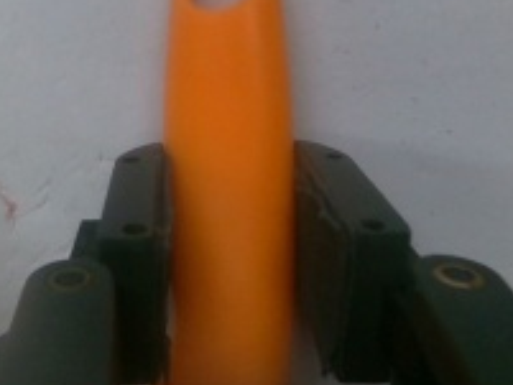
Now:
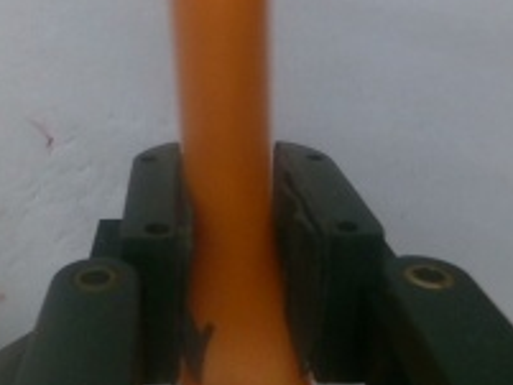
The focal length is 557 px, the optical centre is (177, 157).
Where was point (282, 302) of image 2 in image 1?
on the gripper
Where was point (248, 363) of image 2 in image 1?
moved
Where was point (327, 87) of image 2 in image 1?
[436, 67]
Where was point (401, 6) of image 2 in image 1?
out of view
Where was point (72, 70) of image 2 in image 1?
[36, 90]
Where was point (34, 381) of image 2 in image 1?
on the gripper
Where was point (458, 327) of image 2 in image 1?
on the gripper
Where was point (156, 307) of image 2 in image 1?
on the gripper
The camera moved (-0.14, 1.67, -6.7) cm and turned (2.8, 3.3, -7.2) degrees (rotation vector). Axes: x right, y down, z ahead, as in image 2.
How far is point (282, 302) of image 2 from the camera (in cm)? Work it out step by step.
Match in image 1: it moves with the camera, so can't triangulate
Depth by eye ≈ 8.6 cm
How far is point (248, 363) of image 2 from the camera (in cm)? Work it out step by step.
Match in image 1: it moved, so can't triangulate
Depth by eye ≈ 8.0 cm
